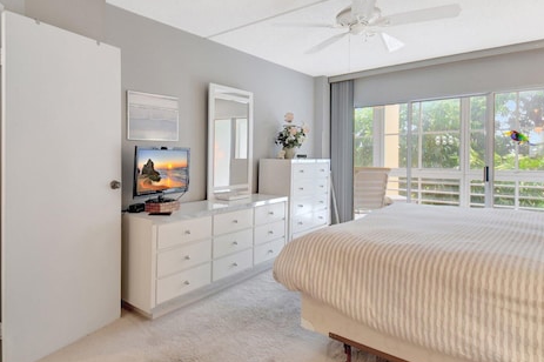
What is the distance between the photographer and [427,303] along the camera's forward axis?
5.62 feet

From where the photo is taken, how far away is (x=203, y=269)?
2.88 m

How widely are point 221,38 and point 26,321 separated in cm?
296

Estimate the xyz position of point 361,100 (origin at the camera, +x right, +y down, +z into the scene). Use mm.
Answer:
(1374, -1264, 5155)

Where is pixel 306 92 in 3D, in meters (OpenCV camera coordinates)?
(0.53, -1.41, 5.18)

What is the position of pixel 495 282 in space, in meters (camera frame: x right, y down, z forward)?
(1.00, 0.45, 1.59)

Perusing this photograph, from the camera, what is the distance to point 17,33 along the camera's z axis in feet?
5.89

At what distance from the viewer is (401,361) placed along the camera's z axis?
6.26ft

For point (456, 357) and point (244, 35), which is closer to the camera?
point (456, 357)

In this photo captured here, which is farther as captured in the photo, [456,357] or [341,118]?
[341,118]

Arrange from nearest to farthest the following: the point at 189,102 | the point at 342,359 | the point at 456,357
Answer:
the point at 456,357
the point at 342,359
the point at 189,102

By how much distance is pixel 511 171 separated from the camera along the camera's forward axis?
14.1ft

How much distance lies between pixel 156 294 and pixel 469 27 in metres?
3.74

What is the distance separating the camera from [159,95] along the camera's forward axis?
304cm

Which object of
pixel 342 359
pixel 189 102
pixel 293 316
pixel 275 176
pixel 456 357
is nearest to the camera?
pixel 456 357

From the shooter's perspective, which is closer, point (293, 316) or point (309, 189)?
point (293, 316)

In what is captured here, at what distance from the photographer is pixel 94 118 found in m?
2.25

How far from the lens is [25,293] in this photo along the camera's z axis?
1.97 meters

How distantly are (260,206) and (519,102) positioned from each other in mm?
3451

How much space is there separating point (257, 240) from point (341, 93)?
2967mm

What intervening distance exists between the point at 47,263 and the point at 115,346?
0.70 meters

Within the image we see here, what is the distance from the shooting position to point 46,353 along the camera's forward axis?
2.10 meters

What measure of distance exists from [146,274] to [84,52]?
165 centimetres
